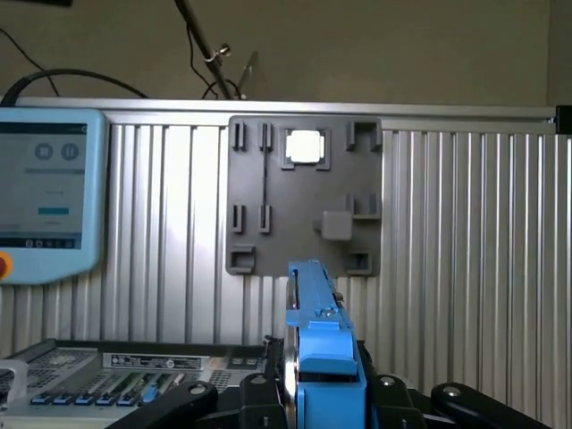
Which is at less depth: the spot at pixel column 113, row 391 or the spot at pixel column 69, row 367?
the spot at pixel column 113, row 391
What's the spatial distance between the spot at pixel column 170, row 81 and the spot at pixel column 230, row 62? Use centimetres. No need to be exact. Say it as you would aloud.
twenty-four centimetres
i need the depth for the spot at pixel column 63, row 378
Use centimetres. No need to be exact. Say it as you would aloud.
thirty-eight centimetres
